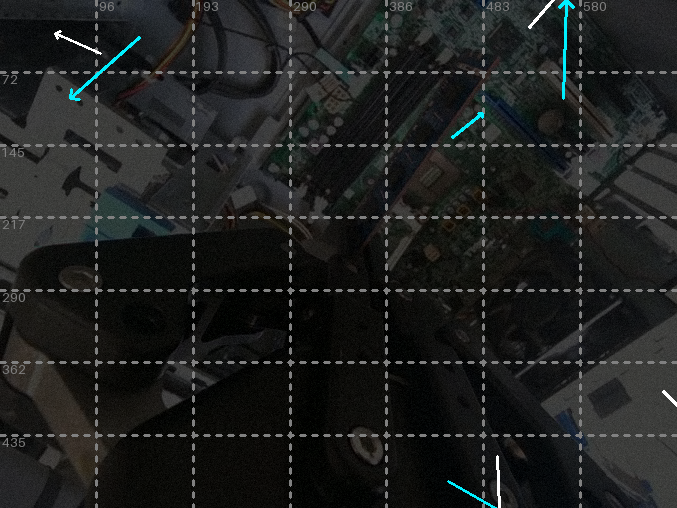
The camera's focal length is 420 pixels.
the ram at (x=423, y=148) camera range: 0.14 meters
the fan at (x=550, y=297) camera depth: 0.31 meters
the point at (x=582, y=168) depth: 0.36 meters
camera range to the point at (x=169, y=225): 0.22 meters
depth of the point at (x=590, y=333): 0.27 meters
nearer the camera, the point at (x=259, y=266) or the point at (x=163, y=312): The point at (x=163, y=312)
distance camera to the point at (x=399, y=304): 0.11 meters
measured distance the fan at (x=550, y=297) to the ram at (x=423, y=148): 0.22 meters
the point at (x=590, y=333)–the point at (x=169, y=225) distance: 0.27 meters
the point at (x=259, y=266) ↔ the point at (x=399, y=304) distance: 0.04 meters
